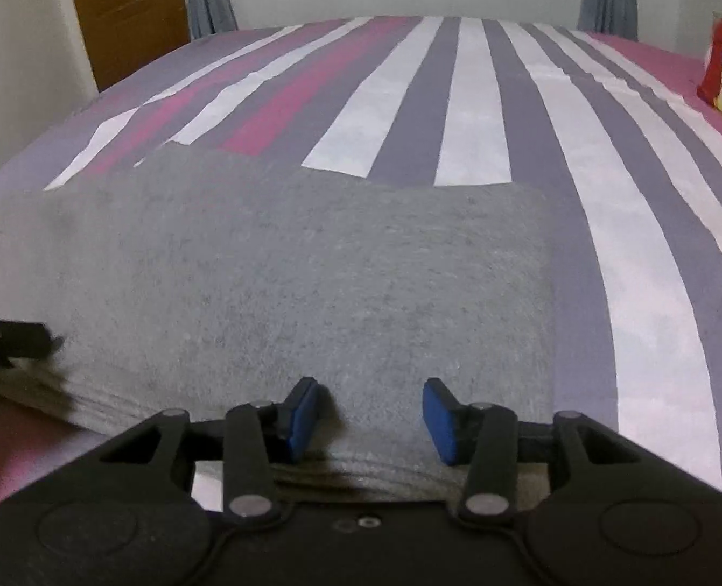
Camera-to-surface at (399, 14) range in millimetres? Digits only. 1515
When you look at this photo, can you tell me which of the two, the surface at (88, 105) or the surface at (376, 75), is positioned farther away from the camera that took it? surface at (88, 105)
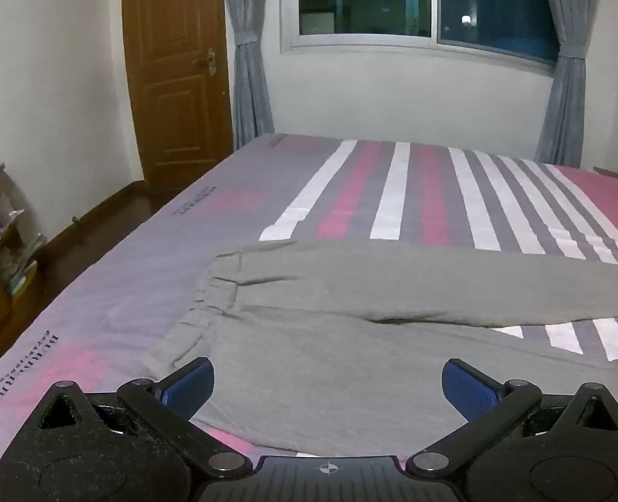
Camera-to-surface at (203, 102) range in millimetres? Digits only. 2074
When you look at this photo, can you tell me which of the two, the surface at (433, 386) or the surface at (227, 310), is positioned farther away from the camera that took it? surface at (227, 310)
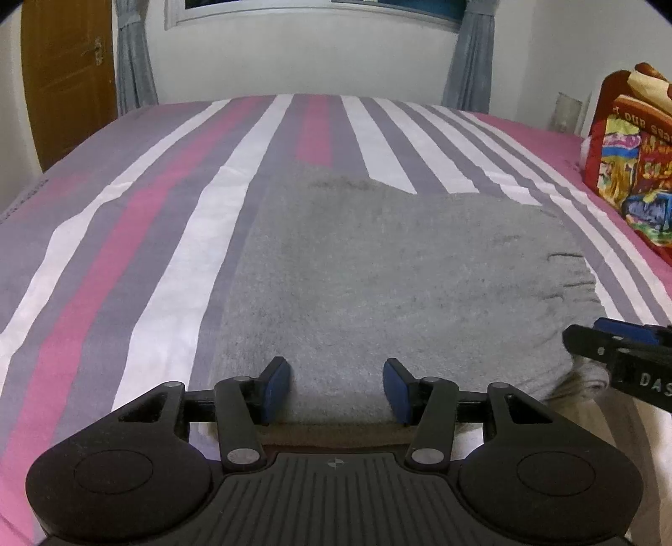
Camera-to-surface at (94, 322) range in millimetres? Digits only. 201
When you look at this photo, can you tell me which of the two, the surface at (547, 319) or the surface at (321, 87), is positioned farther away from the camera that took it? surface at (321, 87)
